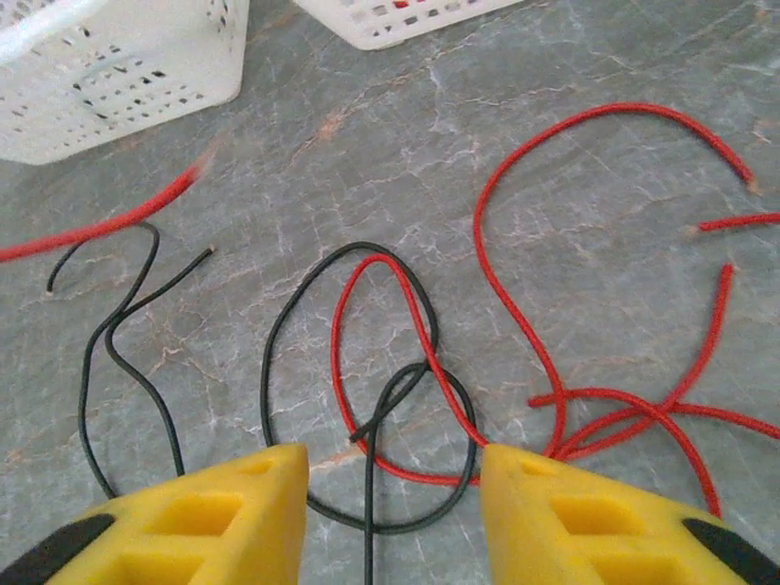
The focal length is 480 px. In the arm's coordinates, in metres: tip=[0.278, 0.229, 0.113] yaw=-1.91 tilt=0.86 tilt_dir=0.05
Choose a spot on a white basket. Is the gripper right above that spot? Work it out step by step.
White basket: at (95, 72)
Spot straight below the gripper: (504, 457)
Error right in the image ≈ -0.175 m
Error up in the image ≈ 0.183 m
Image right, in the arm's axes = (cos(yaw), sin(yaw)) = (cos(-1.91), sin(-1.91)) = (-0.333, -0.943)
Image up, in the arm's axes = (-sin(yaw), cos(yaw)) = (0.943, -0.333)
Move = error right × image right + error up × image up = -0.175 × (-0.333, -0.943) + 0.183 × (0.943, -0.333) = (0.231, 0.104) m
Target = tip + move = (0.278, 0.229) + (0.231, 0.104) = (0.509, 0.333) m
Distance to move = √(0.231² + 0.104²) = 0.253 m
Lined up (within 0.02 m)? 0.253 ≥ 0.02, so no
